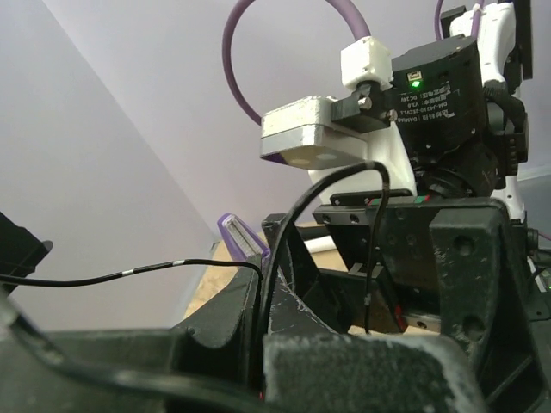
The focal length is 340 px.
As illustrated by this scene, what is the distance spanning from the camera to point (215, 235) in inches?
44.93

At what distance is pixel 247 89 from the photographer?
0.798 metres

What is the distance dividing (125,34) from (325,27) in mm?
472

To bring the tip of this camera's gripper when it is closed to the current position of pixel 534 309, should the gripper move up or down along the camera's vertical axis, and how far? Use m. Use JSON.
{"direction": "down", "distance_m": 0.135}

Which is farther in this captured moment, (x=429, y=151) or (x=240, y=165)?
(x=240, y=165)

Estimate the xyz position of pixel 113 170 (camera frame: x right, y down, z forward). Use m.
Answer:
(-0.424, -0.097, 0.843)

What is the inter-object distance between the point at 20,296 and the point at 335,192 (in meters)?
0.681

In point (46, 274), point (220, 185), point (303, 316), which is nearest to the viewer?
point (303, 316)

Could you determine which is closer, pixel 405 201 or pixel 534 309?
pixel 405 201

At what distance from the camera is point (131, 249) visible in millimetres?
839

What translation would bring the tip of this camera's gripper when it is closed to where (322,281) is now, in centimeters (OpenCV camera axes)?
(3.5, 2.2, 6.8)

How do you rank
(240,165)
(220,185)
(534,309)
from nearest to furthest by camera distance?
(534,309) < (240,165) < (220,185)

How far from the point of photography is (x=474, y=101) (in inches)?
7.58

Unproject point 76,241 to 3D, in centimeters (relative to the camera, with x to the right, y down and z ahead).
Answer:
(-44.5, 7.0, 72.2)

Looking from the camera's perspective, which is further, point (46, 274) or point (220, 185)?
point (220, 185)

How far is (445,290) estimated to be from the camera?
0.131m

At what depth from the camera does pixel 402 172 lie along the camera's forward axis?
0.159m

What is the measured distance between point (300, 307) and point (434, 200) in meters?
0.087

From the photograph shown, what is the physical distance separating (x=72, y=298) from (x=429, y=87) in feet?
2.505

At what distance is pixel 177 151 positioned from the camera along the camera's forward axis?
963 mm

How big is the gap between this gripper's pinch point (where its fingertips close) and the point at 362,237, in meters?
0.073

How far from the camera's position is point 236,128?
87.1cm

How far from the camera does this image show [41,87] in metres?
0.727

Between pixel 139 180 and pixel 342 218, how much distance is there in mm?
839

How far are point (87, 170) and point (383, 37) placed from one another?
0.714 meters

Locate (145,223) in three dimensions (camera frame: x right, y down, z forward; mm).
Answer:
(-363, 38, 899)

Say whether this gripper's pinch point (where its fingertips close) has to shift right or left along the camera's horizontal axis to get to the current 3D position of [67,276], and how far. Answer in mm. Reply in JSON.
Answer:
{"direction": "left", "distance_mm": 435}
